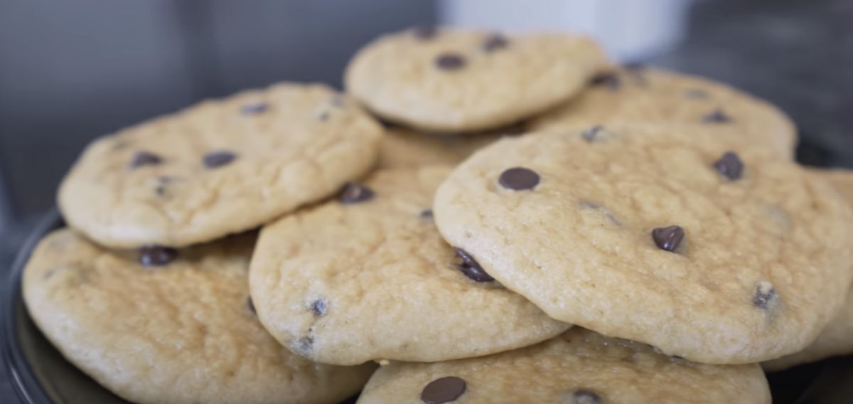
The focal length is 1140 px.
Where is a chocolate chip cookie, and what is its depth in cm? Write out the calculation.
Position in the image: (217, 167)
Opposite edges: (61, 208), (376, 124)
Size in pixels = sqrt((376 - 61)**2 + (208 - 124)**2) = 326 px
Real size ~ 8.2 cm
Depth = focal length * real size / size in pixels = 1140 * 8.2 / 326 = 28.7 cm
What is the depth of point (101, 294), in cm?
26.0
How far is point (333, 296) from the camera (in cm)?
24.2
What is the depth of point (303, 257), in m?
0.254
